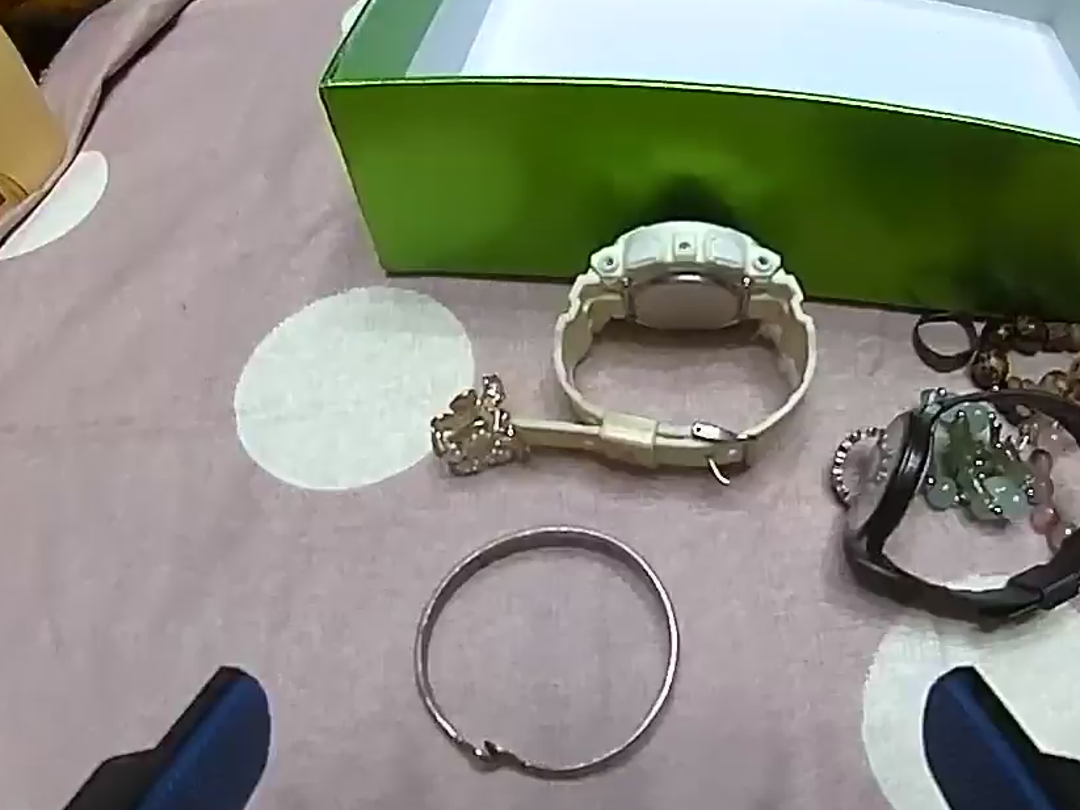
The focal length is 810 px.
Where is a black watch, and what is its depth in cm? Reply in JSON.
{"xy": [1001, 590], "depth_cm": 17.9}
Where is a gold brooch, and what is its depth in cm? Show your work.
Position in the image: (475, 429)
Edge pixels: (431, 444), (511, 414)
Apparent size = sqrt((511 - 431)**2 + (444 - 414)**2) = 85 px
Actual size ~ 2.1 cm
Depth = focal length * actual size / apparent size = 810 * 2.1 / 85 = 20.0 cm
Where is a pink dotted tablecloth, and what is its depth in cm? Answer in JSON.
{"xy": [198, 607], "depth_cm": 19.0}
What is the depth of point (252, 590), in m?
0.192
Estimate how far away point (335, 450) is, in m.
0.212
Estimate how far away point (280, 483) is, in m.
0.207
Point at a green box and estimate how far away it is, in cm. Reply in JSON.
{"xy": [791, 194], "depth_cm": 19.5}
